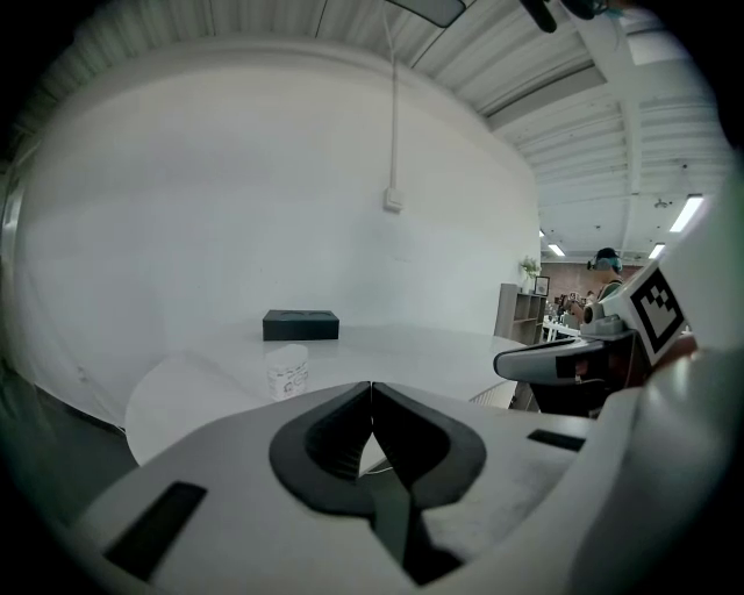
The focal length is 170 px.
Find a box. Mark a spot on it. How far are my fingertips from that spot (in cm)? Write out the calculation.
Where the fingertips would meet: pixel (383, 378), depth ~ 11.0 cm
Box: pixel (283, 325), depth ~ 49.4 cm
Ahead = object depth - fingertip depth = 49.4 - 11.0 = 38.4 cm
Right of the fingertips ~ -27.4 cm
Down from the fingertips ~ 3.1 cm
Distance = sqrt(ahead**2 + right**2 + down**2) = sqrt(38.4**2 + (-27.4)**2 + 3.1**2) = 47.3 cm
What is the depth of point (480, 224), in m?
0.998
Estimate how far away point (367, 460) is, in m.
0.163
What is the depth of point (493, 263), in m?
1.097
